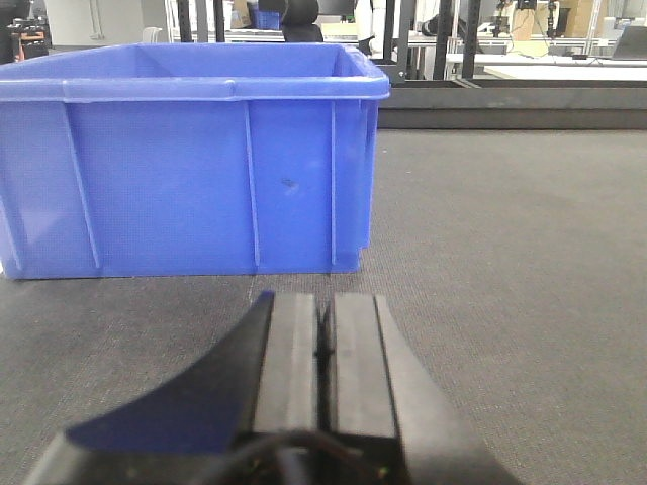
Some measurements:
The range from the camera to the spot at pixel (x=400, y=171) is 73.7 cm.
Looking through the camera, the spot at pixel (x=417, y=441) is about 7.3 cm away.
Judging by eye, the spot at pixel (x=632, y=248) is 50.4 cm from the camera.
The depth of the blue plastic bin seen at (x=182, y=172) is 40.1 cm.
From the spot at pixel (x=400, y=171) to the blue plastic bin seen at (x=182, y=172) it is 41.2 cm.
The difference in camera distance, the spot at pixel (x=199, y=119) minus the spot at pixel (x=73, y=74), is -15.7 cm.
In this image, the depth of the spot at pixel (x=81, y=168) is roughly 39.7 cm.
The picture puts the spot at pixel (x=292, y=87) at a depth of 37.3 cm.
